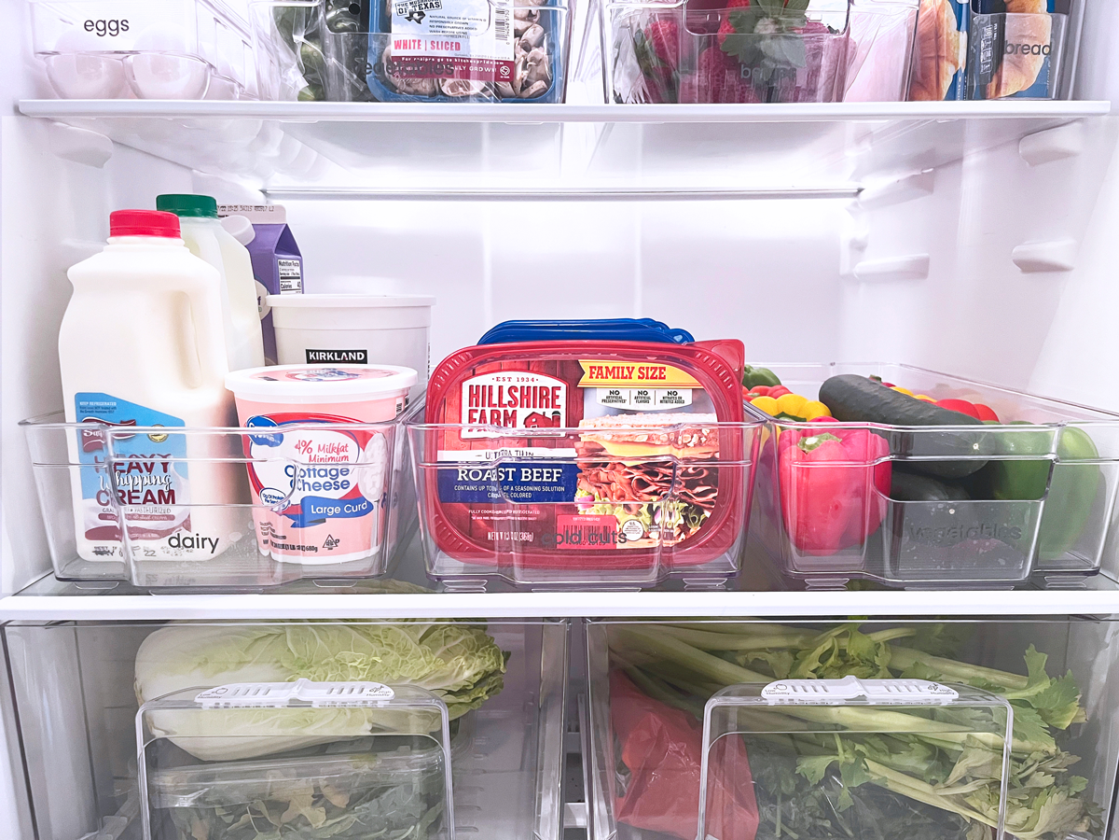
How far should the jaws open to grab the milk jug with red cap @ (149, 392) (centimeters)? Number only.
10.7
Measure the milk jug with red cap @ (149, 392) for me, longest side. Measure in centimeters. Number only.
22.5
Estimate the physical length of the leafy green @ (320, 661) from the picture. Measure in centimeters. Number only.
26.5
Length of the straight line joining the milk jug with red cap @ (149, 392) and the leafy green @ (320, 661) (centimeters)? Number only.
22.4
